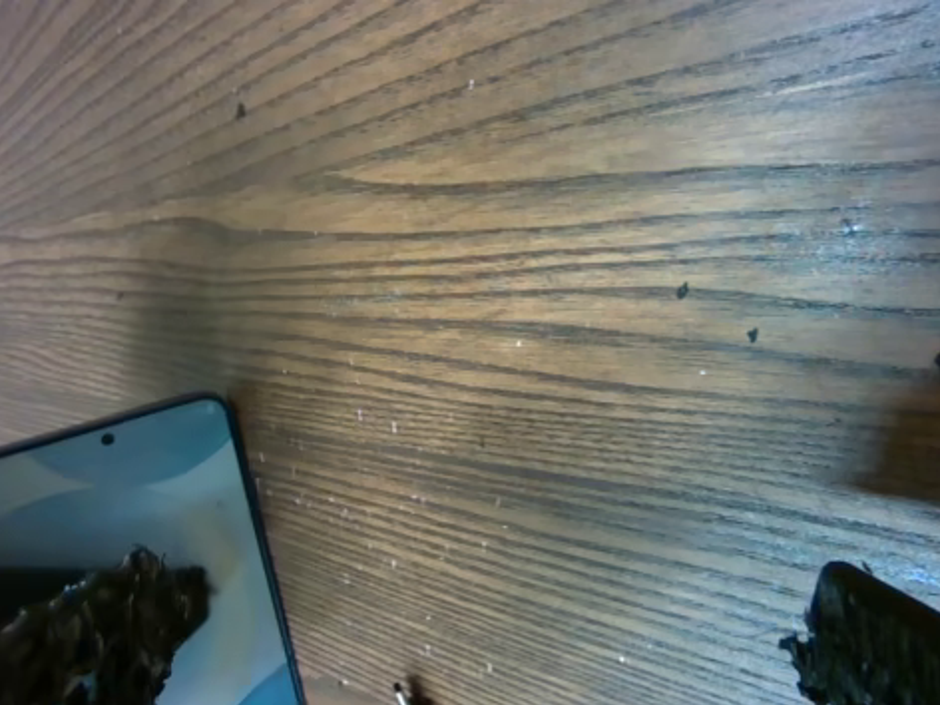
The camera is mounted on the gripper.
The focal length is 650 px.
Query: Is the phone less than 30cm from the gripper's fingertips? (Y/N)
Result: Y
